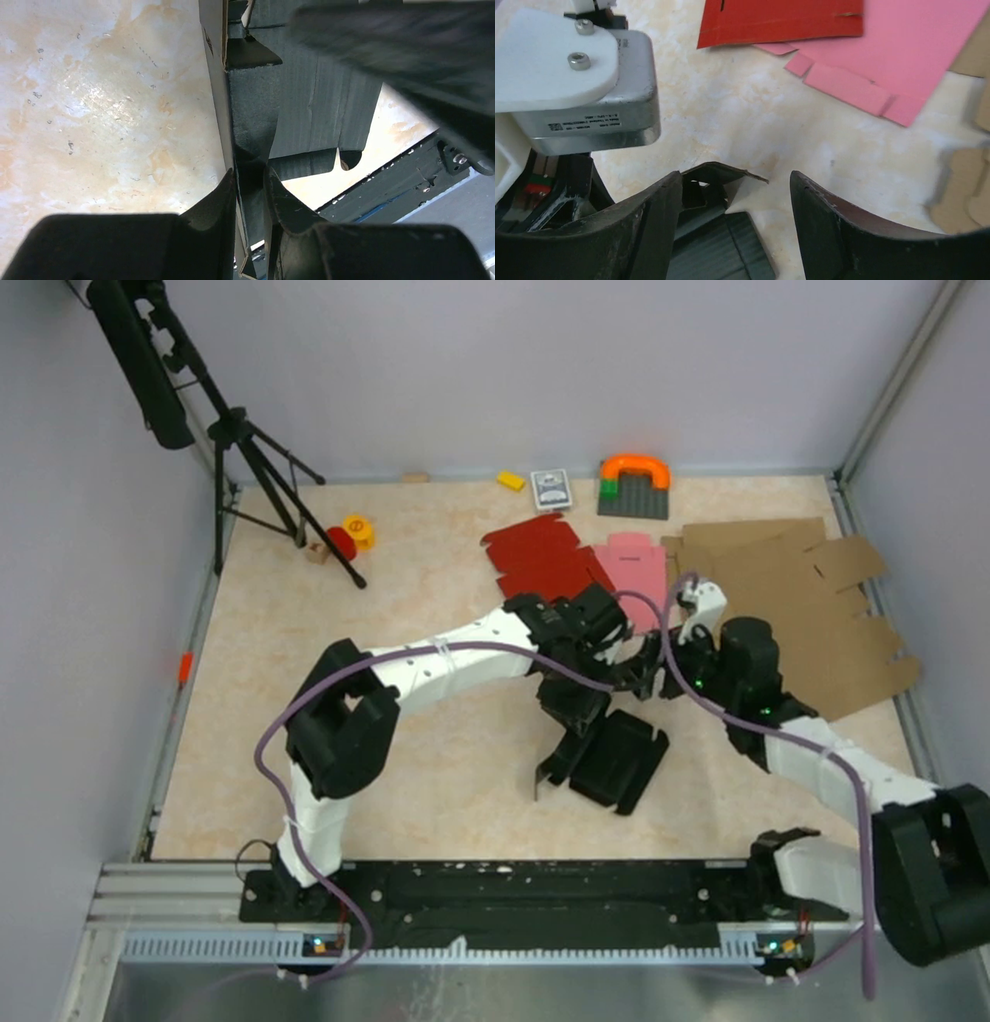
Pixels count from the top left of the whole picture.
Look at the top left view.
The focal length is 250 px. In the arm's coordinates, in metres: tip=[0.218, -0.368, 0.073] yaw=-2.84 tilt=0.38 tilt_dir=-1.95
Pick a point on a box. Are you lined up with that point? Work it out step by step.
Box: at (309, 111)
Where the gripper would land: (251, 172)
Gap right in the image ≈ 0.061 m
Gap up in the image ≈ 0.006 m
Image right, in the arm's axes = (cos(yaw), sin(yaw)) = (cos(-2.84), sin(-2.84)) = (-0.955, -0.297)
Image up, in the arm's axes = (-sin(yaw), cos(yaw)) = (0.297, -0.955)
Move = gap right × image right + gap up × image up = 0.061 × (-0.955, -0.297) + 0.006 × (0.297, -0.955) = (-0.056, -0.024) m
New position = tip + move = (0.218, -0.368) + (-0.056, -0.024) = (0.162, -0.392) m
Distance to move = √((-0.056)² + (-0.024)²) = 0.061 m
Lined up (within 0.02 m)? 0.061 ≥ 0.02, so no
